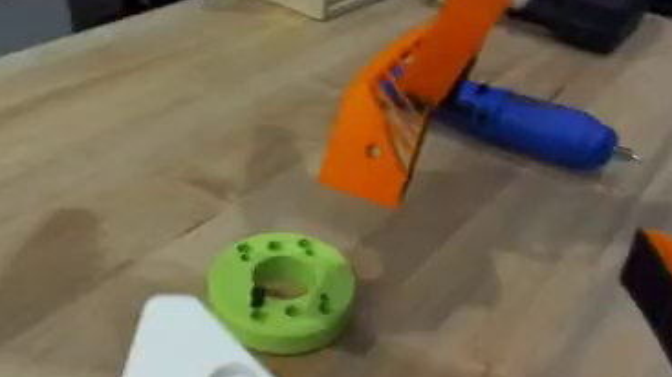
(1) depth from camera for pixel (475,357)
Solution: That's 38.0cm.
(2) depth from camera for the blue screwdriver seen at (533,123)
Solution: That's 55.3cm.
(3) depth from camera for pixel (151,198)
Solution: That's 47.6cm.
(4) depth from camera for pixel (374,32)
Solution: That's 77.8cm.
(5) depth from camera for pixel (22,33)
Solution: That's 152.6cm.
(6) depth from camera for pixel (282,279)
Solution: That's 40.9cm.
